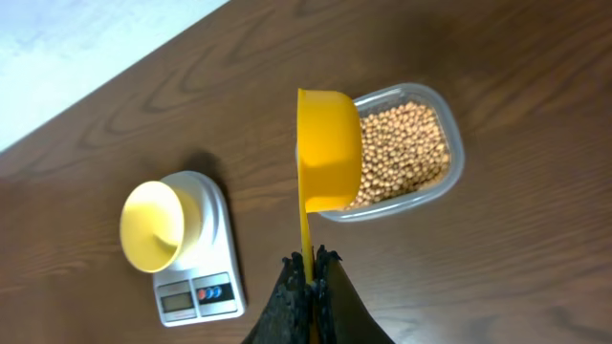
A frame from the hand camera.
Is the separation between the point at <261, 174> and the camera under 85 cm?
yep
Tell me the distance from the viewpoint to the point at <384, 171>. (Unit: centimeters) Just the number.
32.1
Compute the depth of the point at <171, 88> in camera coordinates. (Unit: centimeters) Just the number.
54.7
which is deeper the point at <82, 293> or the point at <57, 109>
point at <57, 109>
